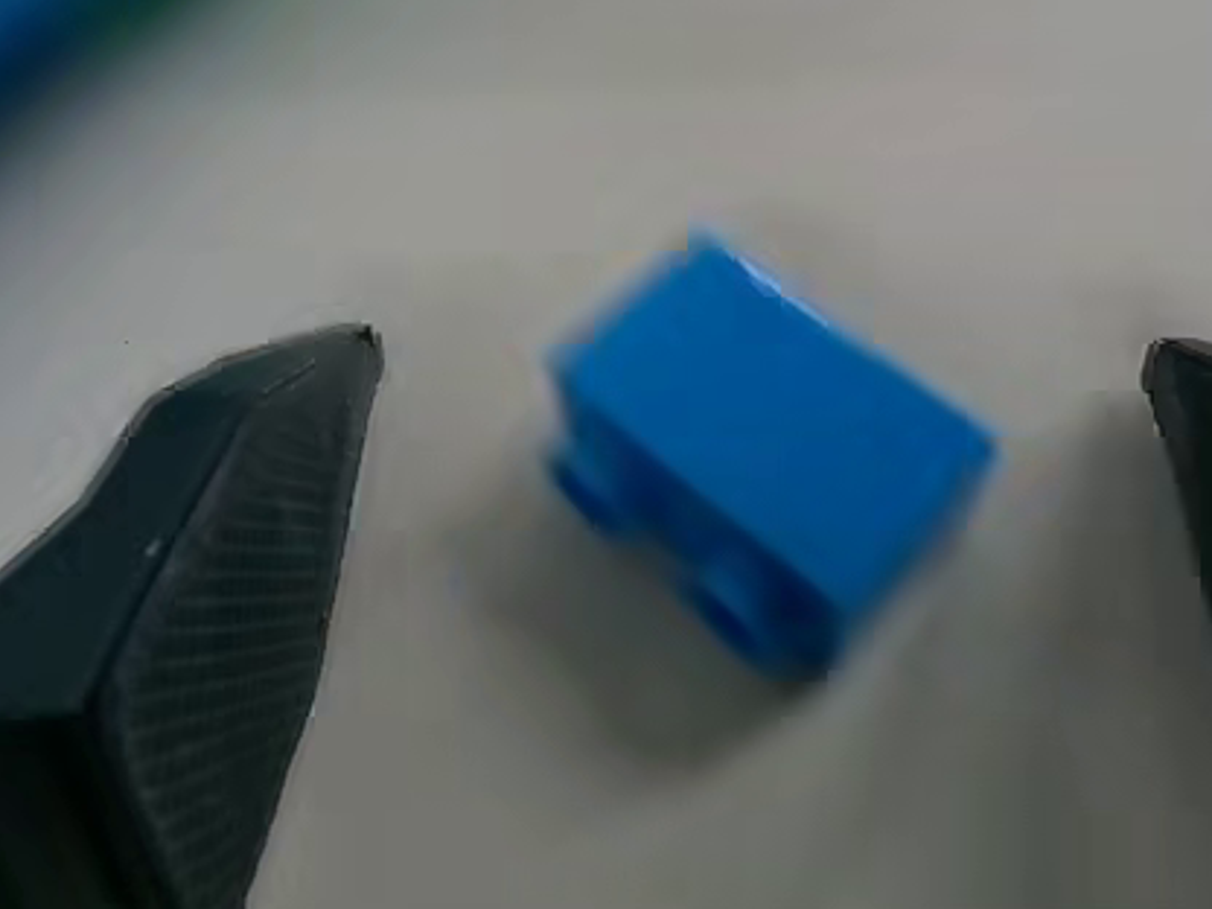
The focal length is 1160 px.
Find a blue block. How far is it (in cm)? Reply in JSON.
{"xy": [758, 450], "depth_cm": 9.7}
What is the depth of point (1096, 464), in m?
0.112
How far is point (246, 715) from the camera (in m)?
0.071
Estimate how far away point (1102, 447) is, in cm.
11.3
